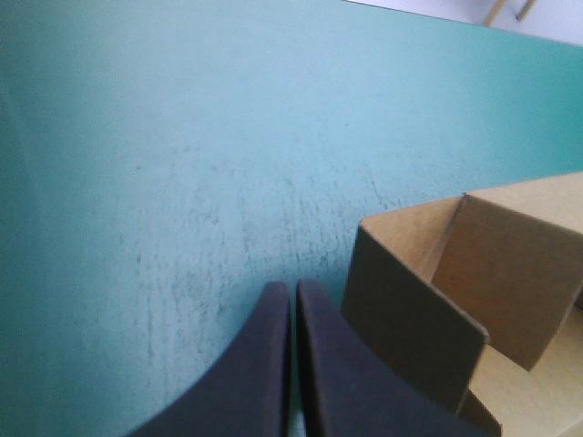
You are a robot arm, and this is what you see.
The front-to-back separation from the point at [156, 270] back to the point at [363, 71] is 18.4 cm.
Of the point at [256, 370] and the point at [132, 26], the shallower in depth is the point at [256, 370].
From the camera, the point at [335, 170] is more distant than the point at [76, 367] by 15.8 cm.
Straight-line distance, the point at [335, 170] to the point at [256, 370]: 41.1 cm.
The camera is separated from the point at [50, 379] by 31.3 cm.
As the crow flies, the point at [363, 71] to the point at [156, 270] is 34.5 cm.
